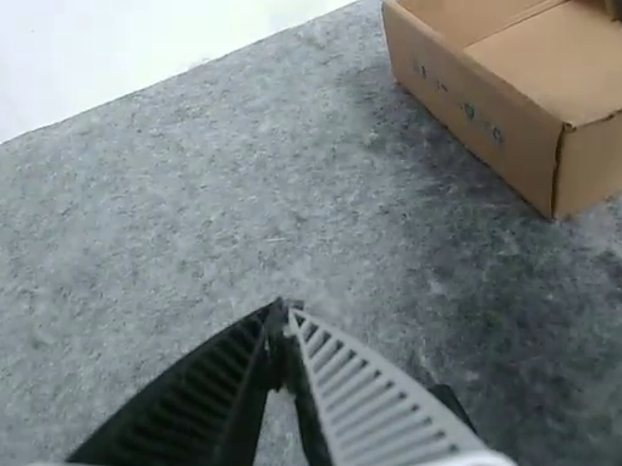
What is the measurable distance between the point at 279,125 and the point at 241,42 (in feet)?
0.47

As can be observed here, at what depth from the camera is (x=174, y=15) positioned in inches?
16.63

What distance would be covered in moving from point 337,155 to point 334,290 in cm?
9.2

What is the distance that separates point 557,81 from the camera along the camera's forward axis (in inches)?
11.54

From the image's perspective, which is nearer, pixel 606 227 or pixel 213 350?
pixel 213 350

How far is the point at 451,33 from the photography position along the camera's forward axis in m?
0.34

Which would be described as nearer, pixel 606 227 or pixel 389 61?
pixel 606 227

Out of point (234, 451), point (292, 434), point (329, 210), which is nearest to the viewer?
point (234, 451)

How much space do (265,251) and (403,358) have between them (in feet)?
0.29

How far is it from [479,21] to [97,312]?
0.28 metres

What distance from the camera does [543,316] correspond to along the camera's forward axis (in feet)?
0.67

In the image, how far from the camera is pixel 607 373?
185 mm

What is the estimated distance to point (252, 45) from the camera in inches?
16.38

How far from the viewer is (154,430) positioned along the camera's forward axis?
0.09 metres

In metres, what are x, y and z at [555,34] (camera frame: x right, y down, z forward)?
(0.142, -0.116, 0.323)

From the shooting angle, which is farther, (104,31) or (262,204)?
(104,31)

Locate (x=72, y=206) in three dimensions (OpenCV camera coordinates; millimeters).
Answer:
(-141, -16, 327)

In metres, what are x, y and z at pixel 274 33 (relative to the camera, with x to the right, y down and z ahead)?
(-0.028, -0.152, 0.419)

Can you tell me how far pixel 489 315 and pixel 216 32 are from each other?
0.33 metres

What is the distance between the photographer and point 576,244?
8.74 inches

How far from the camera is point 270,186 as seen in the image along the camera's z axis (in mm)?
295

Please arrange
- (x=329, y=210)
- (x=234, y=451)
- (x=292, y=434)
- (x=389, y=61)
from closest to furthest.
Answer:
(x=234, y=451), (x=292, y=434), (x=329, y=210), (x=389, y=61)

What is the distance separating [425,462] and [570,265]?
16.1 cm
